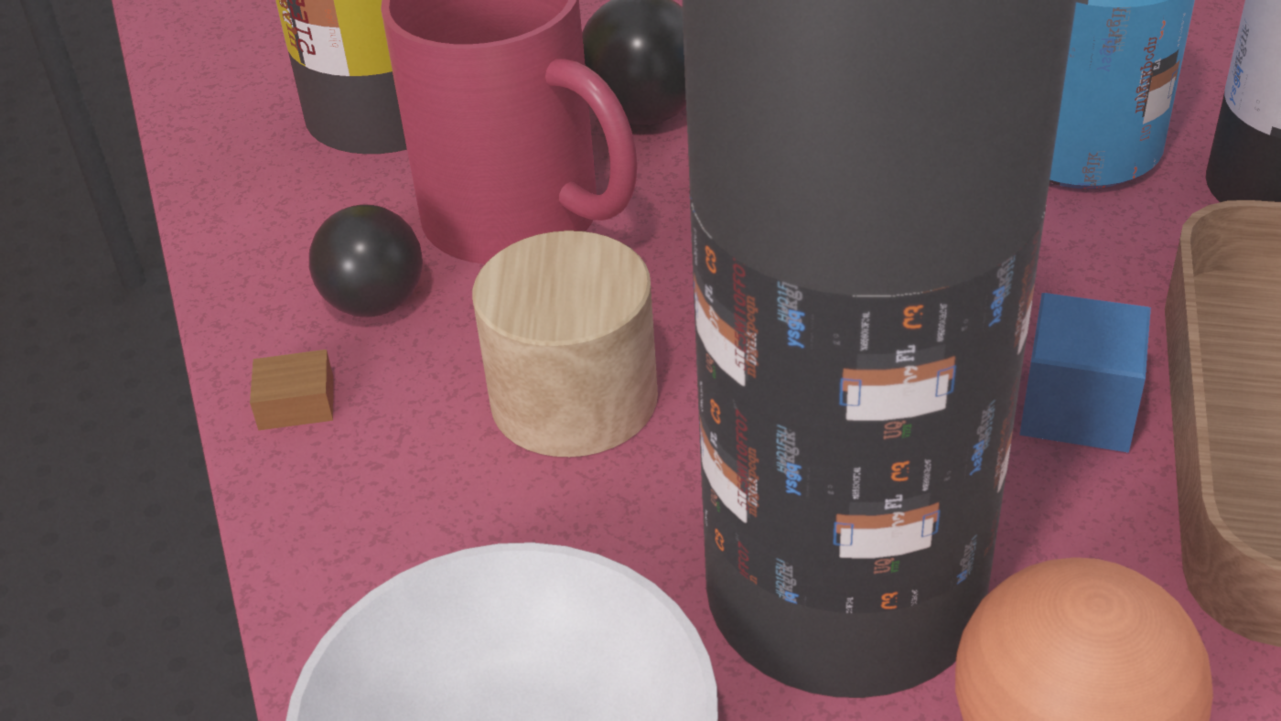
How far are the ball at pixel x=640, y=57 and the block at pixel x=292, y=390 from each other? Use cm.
Approximately 21 centimeters
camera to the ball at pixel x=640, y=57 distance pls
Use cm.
Approximately 65 centimeters
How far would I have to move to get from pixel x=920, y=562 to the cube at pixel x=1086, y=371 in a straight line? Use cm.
Approximately 12 centimeters
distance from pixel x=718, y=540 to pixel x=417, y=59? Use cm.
Approximately 22 centimeters
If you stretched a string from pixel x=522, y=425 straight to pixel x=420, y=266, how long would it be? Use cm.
Approximately 9 centimeters
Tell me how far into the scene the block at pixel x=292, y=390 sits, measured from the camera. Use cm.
Approximately 55 centimeters
